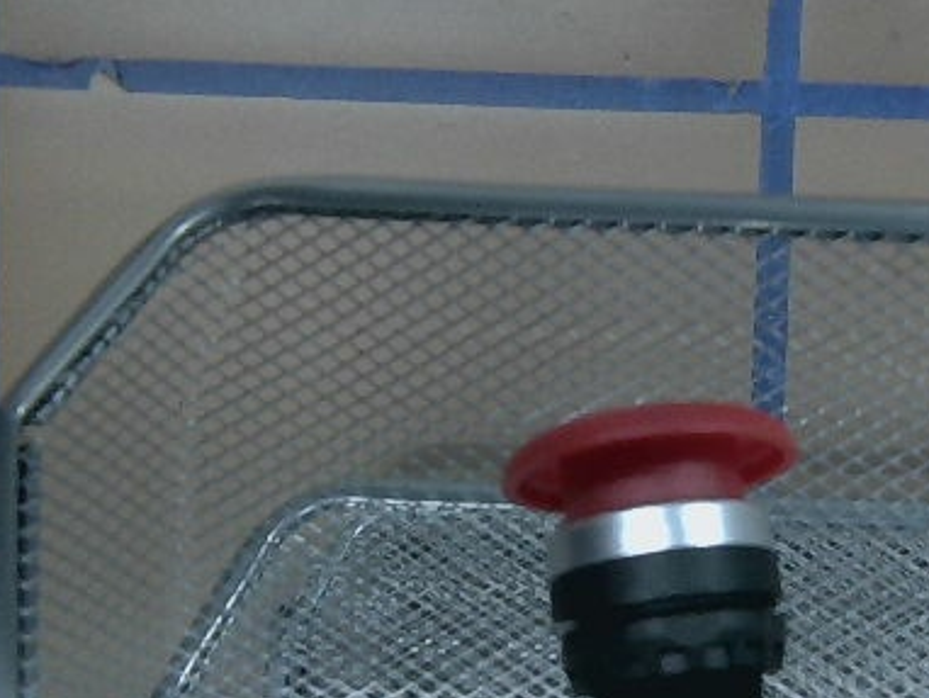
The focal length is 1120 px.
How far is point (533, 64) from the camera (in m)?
0.333
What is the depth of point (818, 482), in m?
0.340
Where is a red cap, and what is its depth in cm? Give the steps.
Location: (609, 460)
Endpoints: (507, 476), (791, 438)
Size in the image = √((791 − 507)² + (476 − 438)²) = 287 px
Actual size ≈ 4.3 cm
Distance from the camera = focal length × actual size ÷ size in the image = 1120 × 4.3 ÷ 287 = 16.8 cm
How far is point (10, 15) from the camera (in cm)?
33.4
